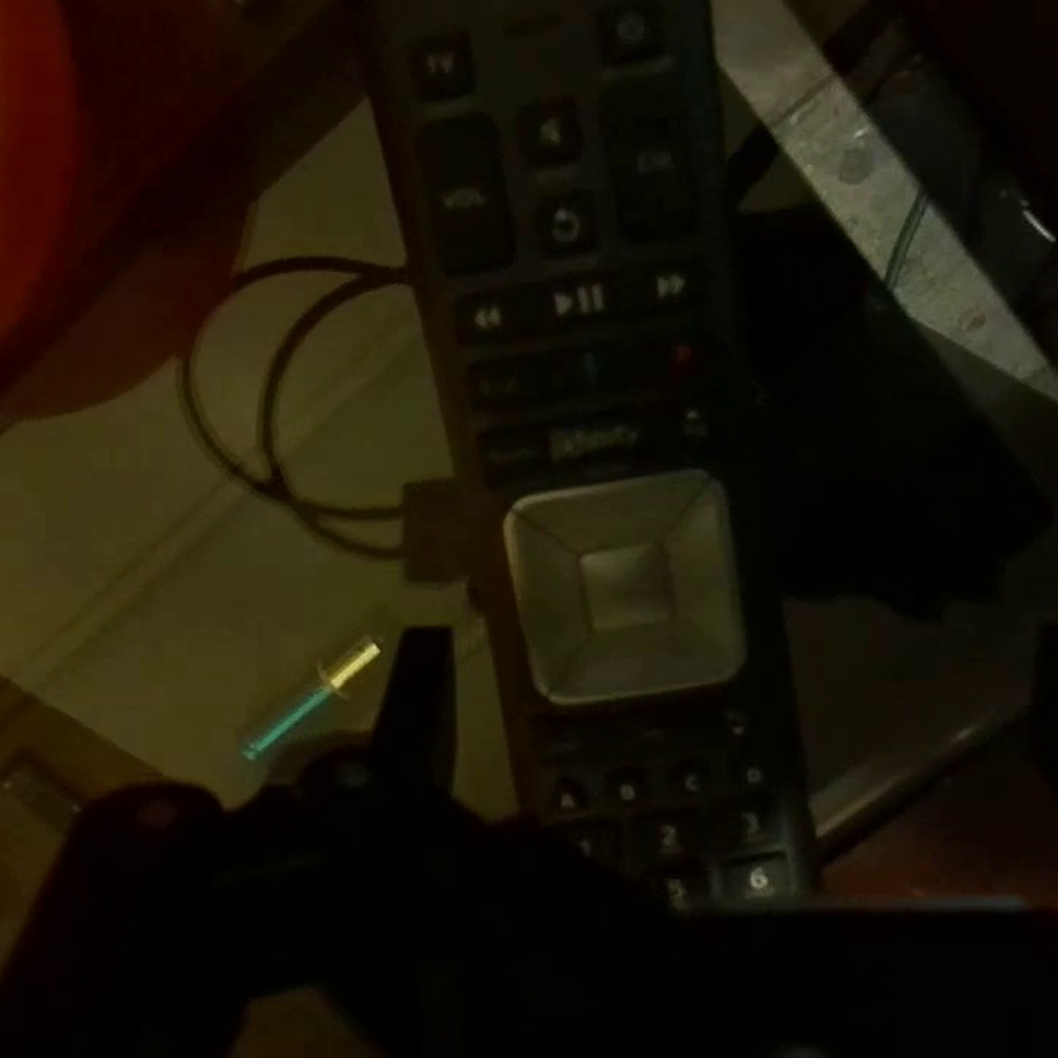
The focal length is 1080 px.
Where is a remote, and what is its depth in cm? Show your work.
Pixel: (548, 100)
Edges: (455, 464), (751, 427)
Apparent size = √((751 − 455)² + (464 − 427)²) = 298 px
Actual size ≈ 4.5 cm
Distance = focal length × actual size ÷ apparent size = 1080 × 4.5 ÷ 298 = 16.3 cm
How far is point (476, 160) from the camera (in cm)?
15.5
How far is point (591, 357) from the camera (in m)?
0.16
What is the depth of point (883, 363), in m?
0.19
